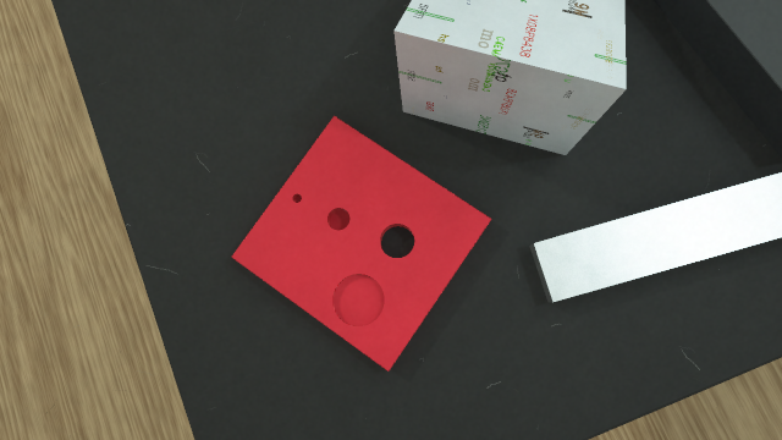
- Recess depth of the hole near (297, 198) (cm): 0.6
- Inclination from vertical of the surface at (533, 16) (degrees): 57
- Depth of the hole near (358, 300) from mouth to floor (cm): 0.4
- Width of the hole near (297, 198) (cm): 0.6
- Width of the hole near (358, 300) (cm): 3.0
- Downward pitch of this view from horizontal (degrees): 80
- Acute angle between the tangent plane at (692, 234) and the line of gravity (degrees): 90
